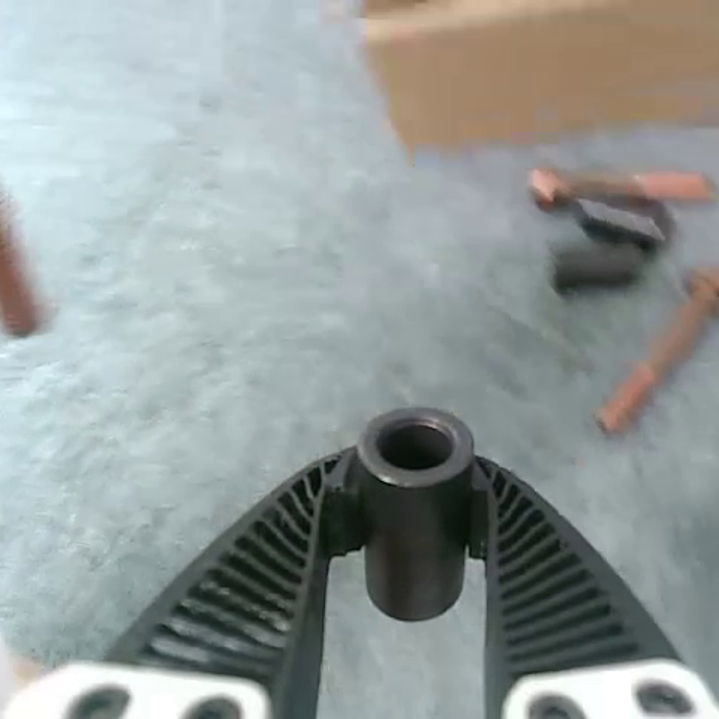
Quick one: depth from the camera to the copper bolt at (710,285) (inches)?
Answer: 10.1in
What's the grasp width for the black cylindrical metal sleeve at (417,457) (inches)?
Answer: 0.7in
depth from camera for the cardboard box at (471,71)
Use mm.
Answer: 295mm
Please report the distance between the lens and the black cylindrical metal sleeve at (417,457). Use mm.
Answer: 123mm
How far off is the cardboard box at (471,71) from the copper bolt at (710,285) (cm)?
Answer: 13.8cm
